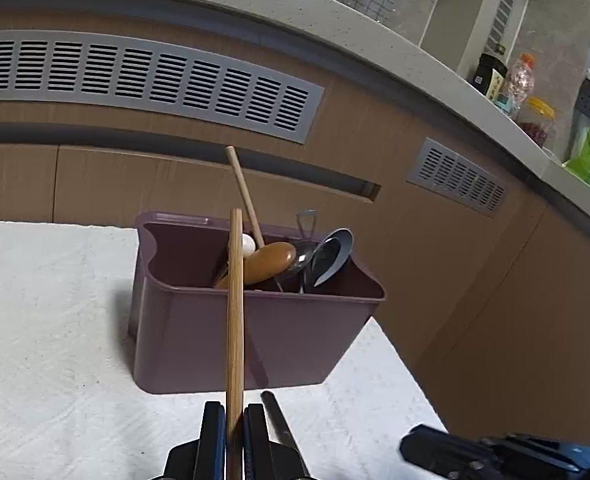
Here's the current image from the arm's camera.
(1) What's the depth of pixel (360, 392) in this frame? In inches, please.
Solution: ~13.4in
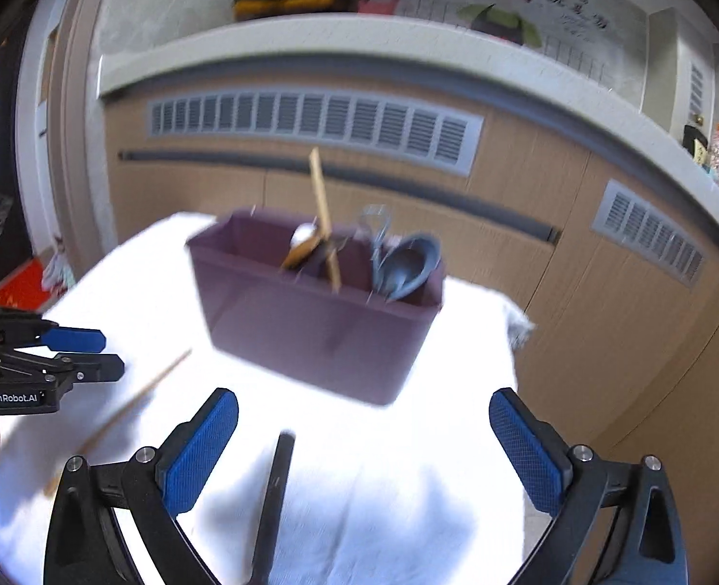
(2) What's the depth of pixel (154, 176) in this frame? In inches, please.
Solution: ~18.6in
